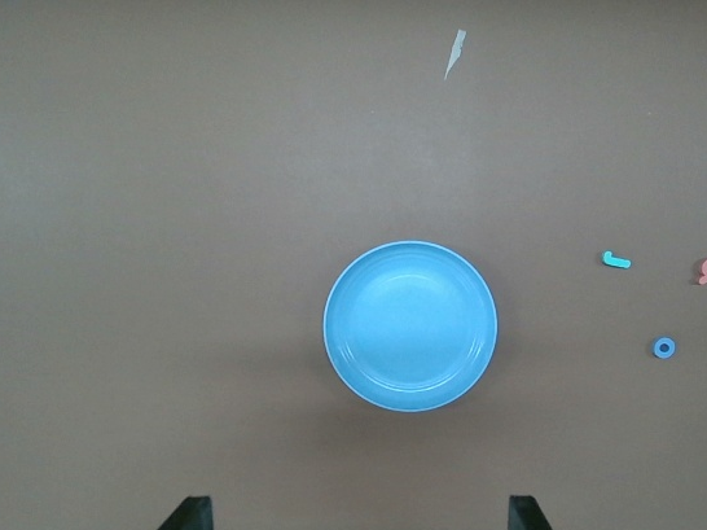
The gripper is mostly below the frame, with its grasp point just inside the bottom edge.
Question: Next target the blue plate at (411, 311): what gripper-frame move gets the fingertips there, in centimeters?
Answer: right by 3.0 centimeters / up by 3.1 centimeters / forward by 42.6 centimeters

